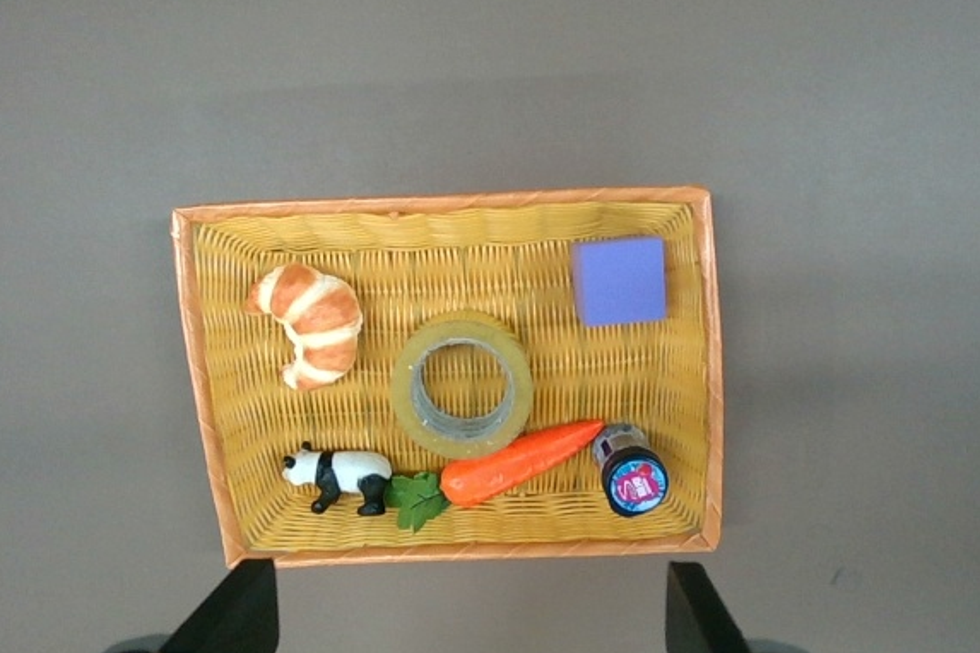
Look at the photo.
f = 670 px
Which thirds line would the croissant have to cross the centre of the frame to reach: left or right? right
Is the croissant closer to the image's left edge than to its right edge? yes
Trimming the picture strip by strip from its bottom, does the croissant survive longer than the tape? yes
